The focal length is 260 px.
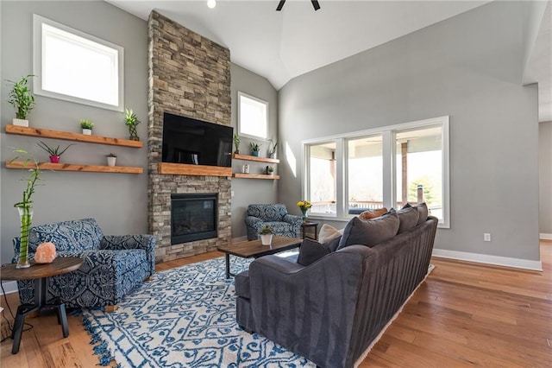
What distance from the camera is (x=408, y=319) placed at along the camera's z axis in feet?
7.87

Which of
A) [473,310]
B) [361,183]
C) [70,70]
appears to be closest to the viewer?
[473,310]

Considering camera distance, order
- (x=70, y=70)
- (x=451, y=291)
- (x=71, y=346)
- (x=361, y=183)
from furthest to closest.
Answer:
(x=361, y=183)
(x=70, y=70)
(x=451, y=291)
(x=71, y=346)

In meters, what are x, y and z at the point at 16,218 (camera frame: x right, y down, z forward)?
(-3.16, 0.42, 3.20)

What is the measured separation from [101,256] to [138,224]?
1.87m

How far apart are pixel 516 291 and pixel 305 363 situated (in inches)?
112

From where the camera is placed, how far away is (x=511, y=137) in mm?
3904

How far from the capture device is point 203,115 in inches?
200

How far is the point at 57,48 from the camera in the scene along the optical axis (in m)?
3.62

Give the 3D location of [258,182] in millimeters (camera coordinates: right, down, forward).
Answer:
(-430, -31, 6375)

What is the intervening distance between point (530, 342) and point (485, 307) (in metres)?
0.59

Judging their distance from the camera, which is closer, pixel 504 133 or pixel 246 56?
pixel 504 133

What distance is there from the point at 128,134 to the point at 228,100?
7.01 ft

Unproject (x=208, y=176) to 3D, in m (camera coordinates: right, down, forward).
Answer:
(-1.33, -0.14, 5.14)

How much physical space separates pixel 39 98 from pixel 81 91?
54 centimetres

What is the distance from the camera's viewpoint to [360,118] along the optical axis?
5426mm

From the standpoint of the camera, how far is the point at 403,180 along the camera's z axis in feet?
16.6

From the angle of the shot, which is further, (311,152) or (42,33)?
(311,152)

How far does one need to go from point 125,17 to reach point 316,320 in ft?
16.8

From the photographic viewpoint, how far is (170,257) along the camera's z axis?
14.6 feet

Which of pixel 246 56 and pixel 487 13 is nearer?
pixel 487 13

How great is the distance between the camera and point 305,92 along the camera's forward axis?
6.35 metres

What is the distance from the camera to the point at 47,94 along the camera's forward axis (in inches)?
136
